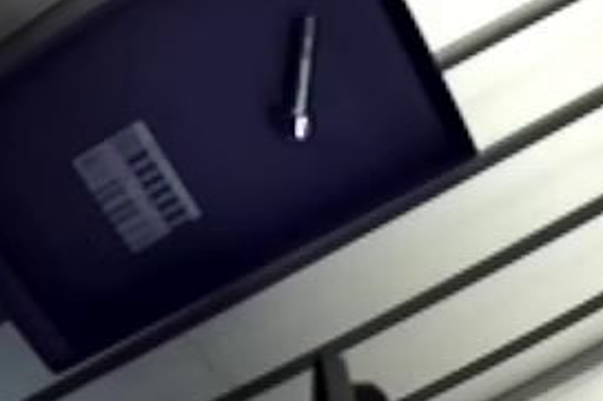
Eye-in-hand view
Input: Which vertical direction in the frame gets the black tray near [162, 78] over to the white barcode label? Answer in JSON.
Output: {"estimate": "down"}
Input: Is it left or right that the white barcode label needs to move in order to be horizontally centred in the image? Answer in JSON.
Output: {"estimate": "right"}
Input: Does the width of the white barcode label exceed 0.02 metres? Answer in JSON.
Output: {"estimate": true}
Input: Would the black tray near [162, 78] need to be nudged right or left to be horizontally centred in the image? Answer in JSON.
Output: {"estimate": "right"}
